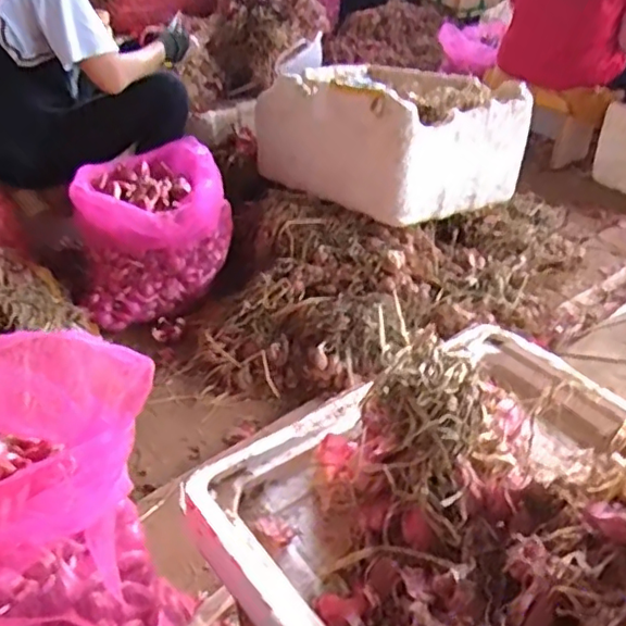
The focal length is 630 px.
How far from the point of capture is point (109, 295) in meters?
1.326

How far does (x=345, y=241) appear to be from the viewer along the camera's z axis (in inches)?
54.21

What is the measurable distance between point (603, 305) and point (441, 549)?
113.0cm

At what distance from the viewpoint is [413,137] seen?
1.302 meters

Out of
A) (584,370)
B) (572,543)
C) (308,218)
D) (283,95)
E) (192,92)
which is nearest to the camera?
(572,543)

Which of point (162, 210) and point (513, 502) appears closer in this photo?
point (513, 502)

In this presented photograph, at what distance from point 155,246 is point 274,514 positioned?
35.27 inches

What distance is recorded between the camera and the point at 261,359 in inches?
48.50

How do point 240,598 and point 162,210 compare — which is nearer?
point 240,598

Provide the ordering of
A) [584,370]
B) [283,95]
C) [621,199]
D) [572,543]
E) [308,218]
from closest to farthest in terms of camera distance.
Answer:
[572,543]
[584,370]
[308,218]
[283,95]
[621,199]

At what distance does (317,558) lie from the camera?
500mm

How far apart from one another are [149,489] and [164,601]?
0.806 feet

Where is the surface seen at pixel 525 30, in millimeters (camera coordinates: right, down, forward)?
(682, -906, 2018)

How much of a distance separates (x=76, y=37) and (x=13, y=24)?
13.7 centimetres

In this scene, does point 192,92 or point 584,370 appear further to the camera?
point 192,92

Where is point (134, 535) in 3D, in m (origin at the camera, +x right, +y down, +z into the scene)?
(-0.157, 0.195, 0.551)

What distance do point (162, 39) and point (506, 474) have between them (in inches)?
56.96

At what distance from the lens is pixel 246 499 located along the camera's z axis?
1.749 feet

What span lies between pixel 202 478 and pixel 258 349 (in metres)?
0.745

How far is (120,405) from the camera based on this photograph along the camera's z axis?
455 mm

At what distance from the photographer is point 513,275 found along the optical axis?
1.396 m

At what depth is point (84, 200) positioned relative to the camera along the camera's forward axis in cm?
126.1

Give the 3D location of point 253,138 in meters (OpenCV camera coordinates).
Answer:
(-0.167, -0.490, 1.766)
